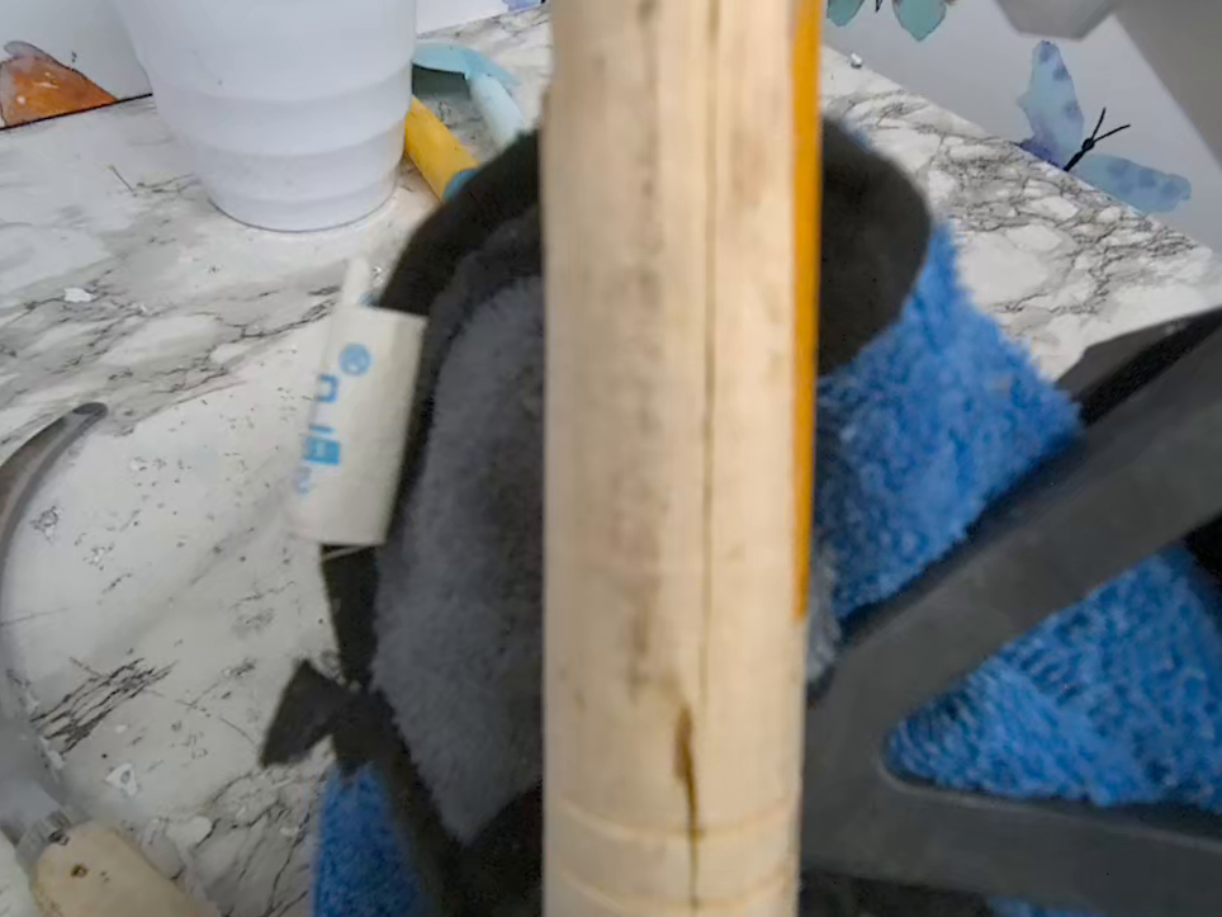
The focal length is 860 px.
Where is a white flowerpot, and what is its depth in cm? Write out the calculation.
Position in the image: (273, 57)
Opposite edges: (153, 87), (409, 71)
Size in pixels = sqrt((409 - 153)**2 + (87 - 71)**2) = 256 px
Real size ~ 10.3 cm
Distance = focal length * real size / size in pixels = 860 * 10.3 / 256 = 34.6 cm
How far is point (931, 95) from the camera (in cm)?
63.3
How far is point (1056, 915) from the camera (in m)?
0.09
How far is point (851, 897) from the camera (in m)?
0.09
